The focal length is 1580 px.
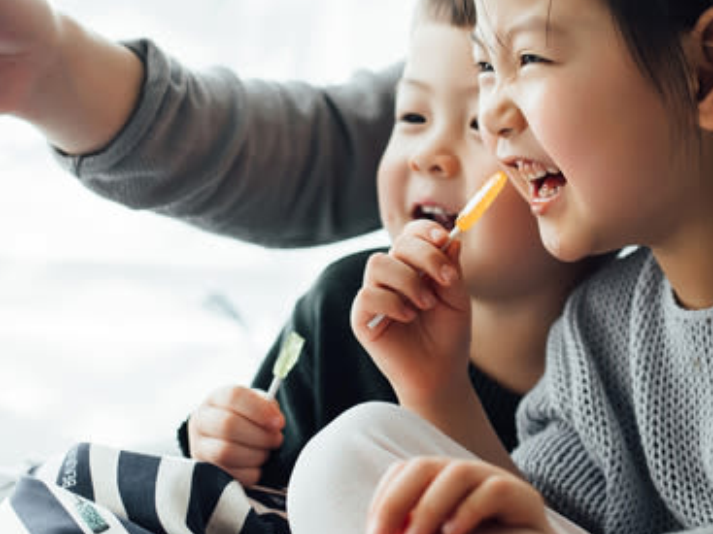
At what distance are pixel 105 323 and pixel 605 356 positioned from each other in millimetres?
769

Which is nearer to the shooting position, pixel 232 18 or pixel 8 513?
pixel 8 513

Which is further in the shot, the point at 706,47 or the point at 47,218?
the point at 47,218

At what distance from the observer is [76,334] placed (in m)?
1.58

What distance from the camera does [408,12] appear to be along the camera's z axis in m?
1.67

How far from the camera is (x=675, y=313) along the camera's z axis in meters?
0.89

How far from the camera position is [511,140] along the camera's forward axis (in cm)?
87

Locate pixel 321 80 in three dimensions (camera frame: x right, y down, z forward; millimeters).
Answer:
(-36, -193, 1640)

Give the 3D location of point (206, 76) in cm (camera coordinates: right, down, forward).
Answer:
(-11, -14, 121)

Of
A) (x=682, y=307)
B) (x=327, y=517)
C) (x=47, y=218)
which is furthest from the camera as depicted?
(x=47, y=218)

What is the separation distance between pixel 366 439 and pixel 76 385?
0.89 m

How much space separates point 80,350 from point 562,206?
2.74 feet

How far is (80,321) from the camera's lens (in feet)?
5.22

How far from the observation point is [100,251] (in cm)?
158

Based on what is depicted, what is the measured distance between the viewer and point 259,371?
1187 millimetres

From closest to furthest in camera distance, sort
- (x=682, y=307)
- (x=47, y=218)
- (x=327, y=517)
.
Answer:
(x=327, y=517) → (x=682, y=307) → (x=47, y=218)

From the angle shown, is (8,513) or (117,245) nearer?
(8,513)

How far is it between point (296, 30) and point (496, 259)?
2.14 feet

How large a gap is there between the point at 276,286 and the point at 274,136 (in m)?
0.48

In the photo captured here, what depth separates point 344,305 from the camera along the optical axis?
1.12m

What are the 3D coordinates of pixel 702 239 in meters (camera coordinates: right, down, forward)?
(0.19, -0.01, 0.87)

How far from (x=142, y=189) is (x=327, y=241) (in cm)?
19

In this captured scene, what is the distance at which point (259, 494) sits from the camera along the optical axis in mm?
918
